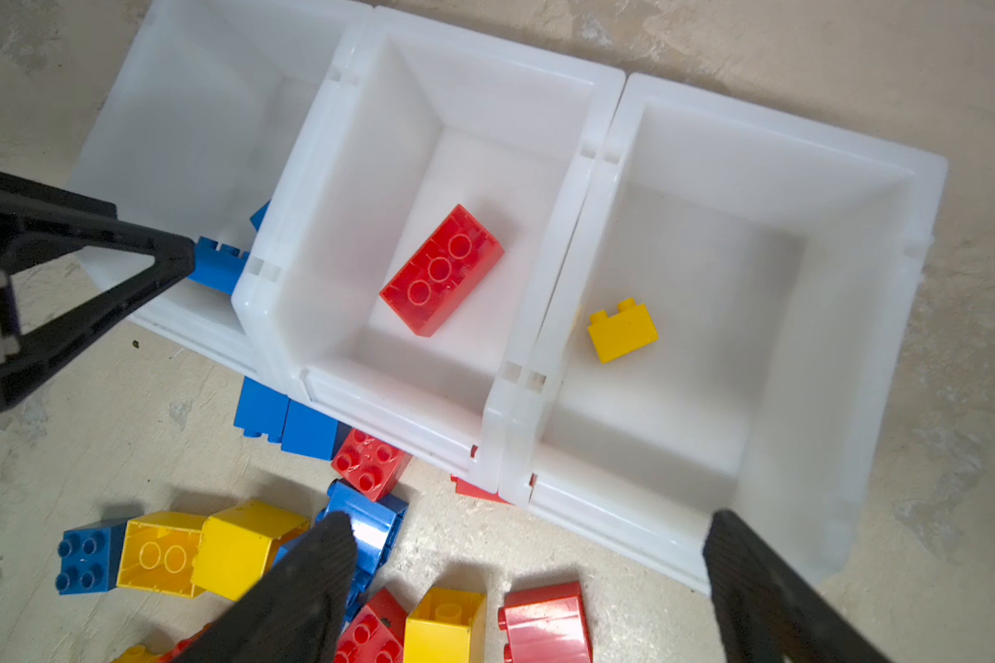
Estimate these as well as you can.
If I poke the right side of the blue lego at pixel (88, 550), as seen in the image, does it move closer to the red lego at pixel (459, 254)?
Answer:
no
Suppose a pointer is wrongly resting on the red lego at pixel (459, 254) instead of the blue lego at pixel (88, 550). To fix it, should it slide left or right in the picture?
Answer:
left
